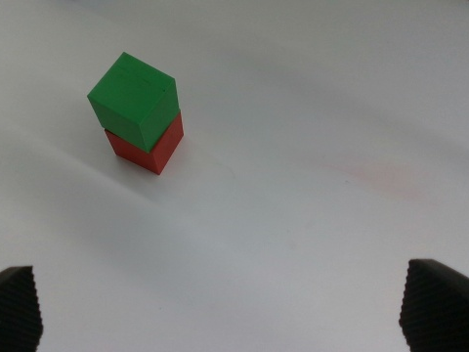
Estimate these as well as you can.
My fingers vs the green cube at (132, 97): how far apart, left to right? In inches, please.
Left by 2.6 inches.

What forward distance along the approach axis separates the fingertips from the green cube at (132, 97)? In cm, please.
23.6 centimeters.

